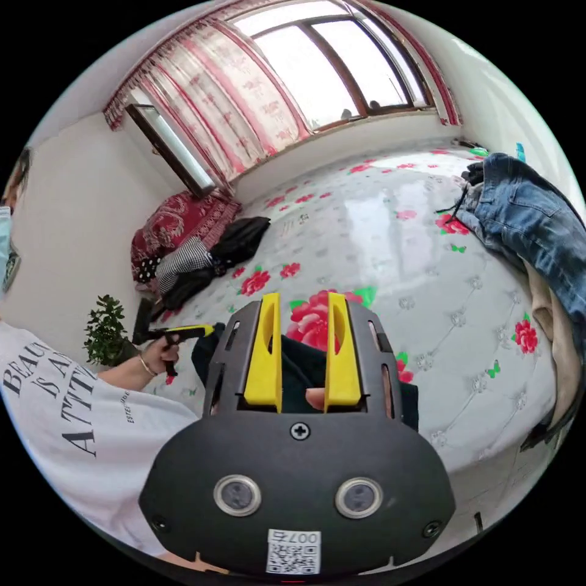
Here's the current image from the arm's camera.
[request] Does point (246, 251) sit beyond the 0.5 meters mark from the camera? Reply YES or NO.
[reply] YES
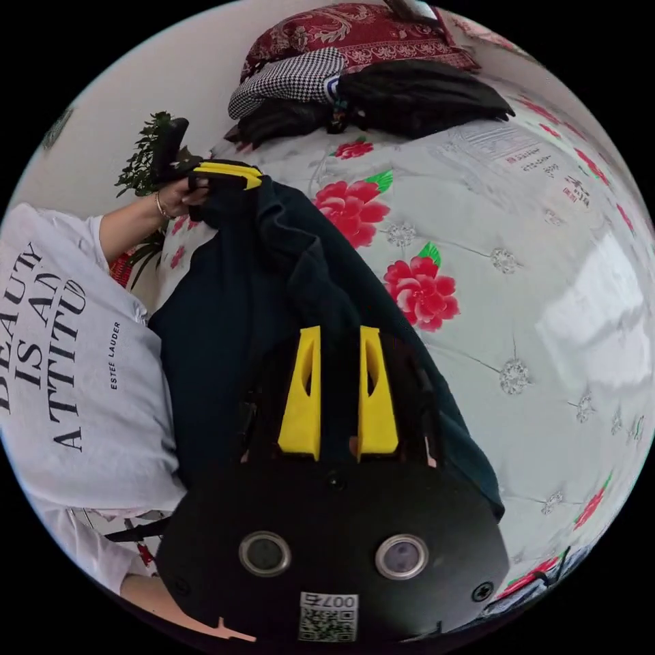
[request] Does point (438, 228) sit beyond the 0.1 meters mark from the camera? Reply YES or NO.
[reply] YES
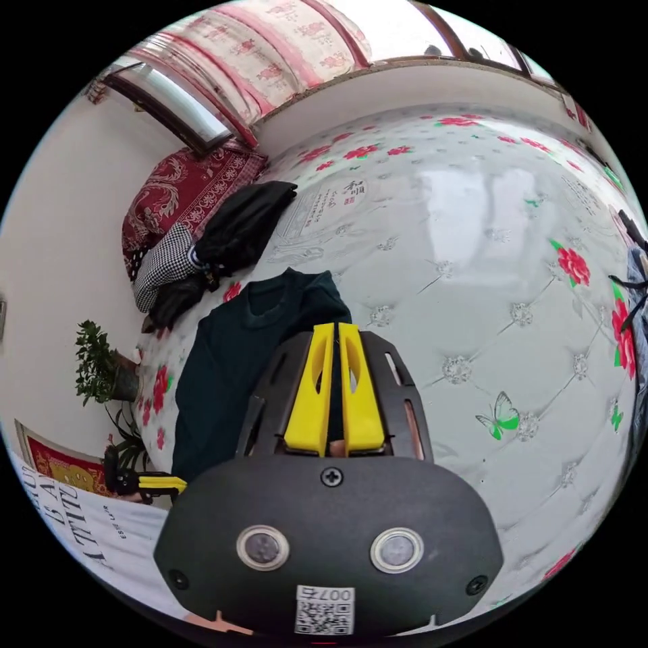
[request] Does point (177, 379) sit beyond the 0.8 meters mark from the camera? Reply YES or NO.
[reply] NO
